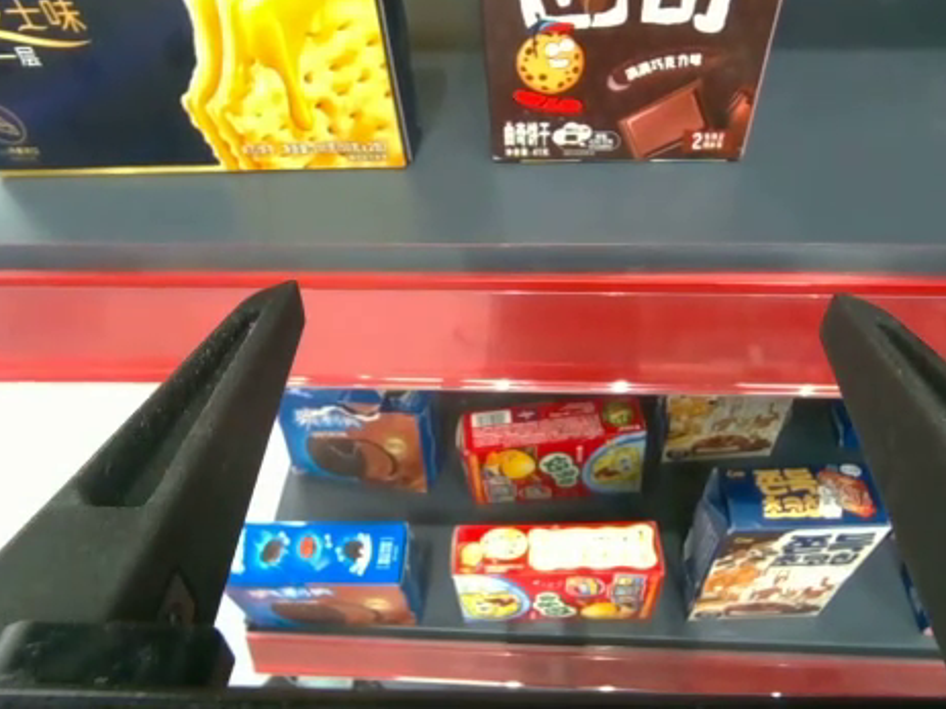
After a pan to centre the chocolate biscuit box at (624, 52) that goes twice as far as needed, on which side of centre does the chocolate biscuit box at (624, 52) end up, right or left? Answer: Left
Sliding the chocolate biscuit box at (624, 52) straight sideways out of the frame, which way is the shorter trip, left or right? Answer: Right
